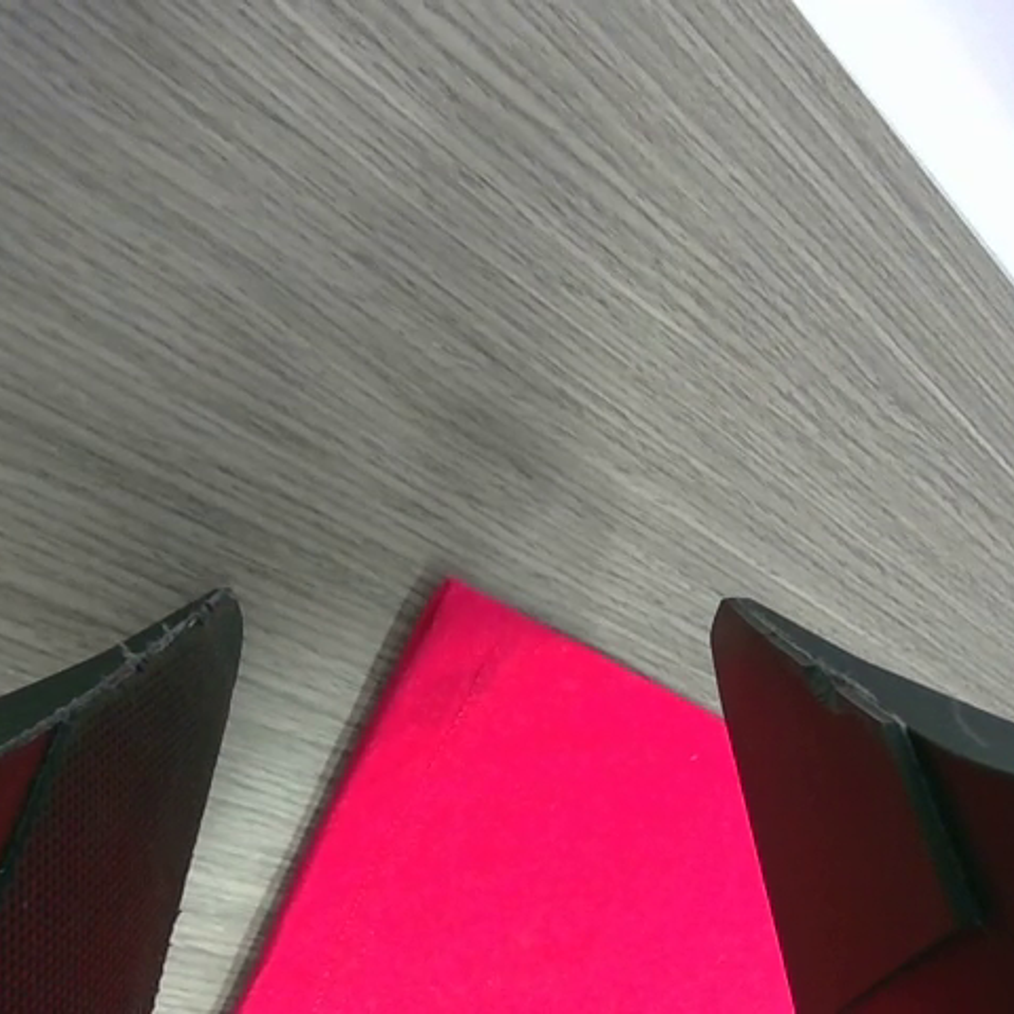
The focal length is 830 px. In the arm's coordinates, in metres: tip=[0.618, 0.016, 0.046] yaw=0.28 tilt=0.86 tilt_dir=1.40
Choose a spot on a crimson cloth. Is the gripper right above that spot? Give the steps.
Crimson cloth: pixel (535, 846)
Where the gripper would land: (428, 586)
Offset right in the image ≈ 0.028 m
Offset up in the image ≈ -0.065 m
Image right, in the arm's axes = (cos(yaw), sin(yaw)) = (cos(0.28), sin(0.28)) = (0.961, 0.276)
Image up, in the arm's axes = (-sin(yaw), cos(yaw)) = (-0.276, 0.961)
Move = offset right · image right + offset up · image up = 0.028 · (0.961, 0.276) + (-0.065) · (-0.276, 0.961) = (0.045, -0.055) m
Target = tip + move = (0.618, 0.016) + (0.045, -0.055) = (0.663, -0.039) m
Distance to move = √(0.045² + (-0.055)²) = 0.071 m
Lined up (within 0.02 m)? 0.071 ≥ 0.02, so no
